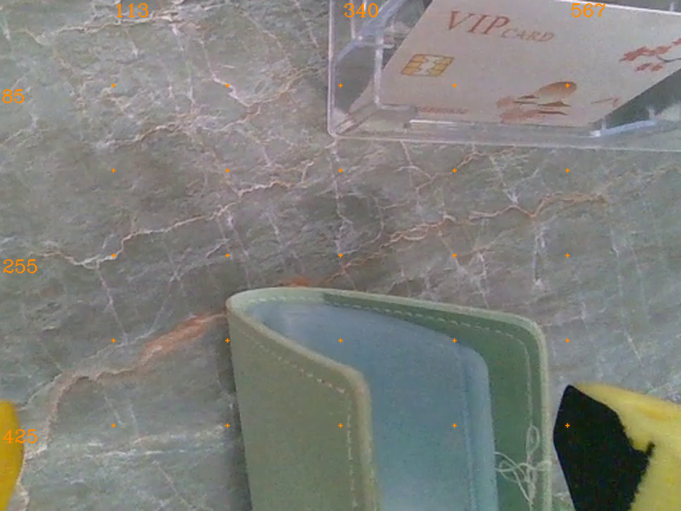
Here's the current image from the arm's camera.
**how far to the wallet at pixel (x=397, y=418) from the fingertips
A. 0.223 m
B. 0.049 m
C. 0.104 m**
B. 0.049 m

